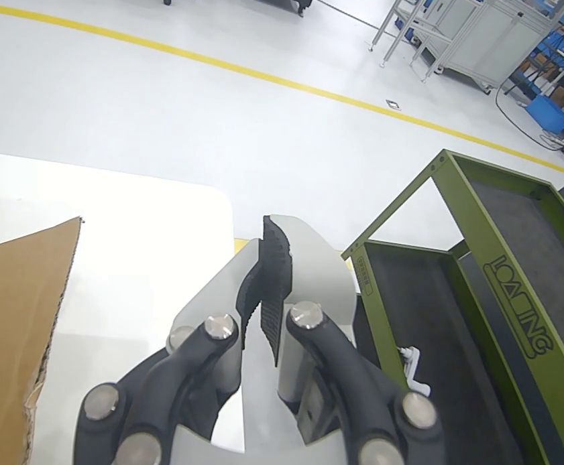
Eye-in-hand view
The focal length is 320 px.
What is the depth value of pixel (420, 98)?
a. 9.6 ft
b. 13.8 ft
a.
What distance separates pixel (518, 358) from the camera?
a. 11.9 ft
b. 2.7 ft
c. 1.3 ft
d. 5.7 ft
b.
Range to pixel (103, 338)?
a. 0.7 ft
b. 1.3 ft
b.
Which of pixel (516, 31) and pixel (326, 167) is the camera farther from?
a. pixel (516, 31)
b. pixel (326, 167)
a.
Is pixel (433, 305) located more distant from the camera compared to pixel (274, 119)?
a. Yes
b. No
b.
